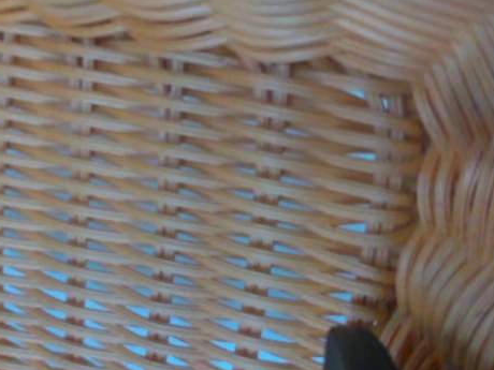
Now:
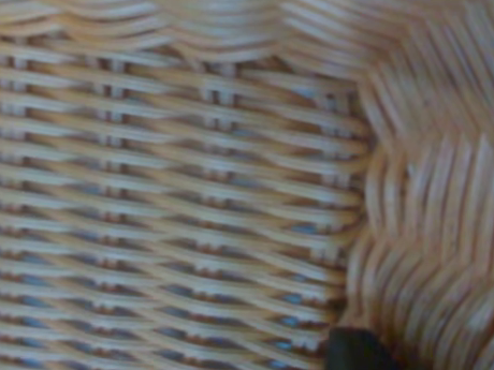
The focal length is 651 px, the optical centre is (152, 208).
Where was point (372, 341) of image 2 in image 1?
on the gripper
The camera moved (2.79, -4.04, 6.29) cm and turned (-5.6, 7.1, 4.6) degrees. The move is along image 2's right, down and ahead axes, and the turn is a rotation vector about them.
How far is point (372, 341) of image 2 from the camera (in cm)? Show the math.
Same point in image 1: it moves with the camera, so can't triangulate
Estimated depth ≈ 11.3 cm
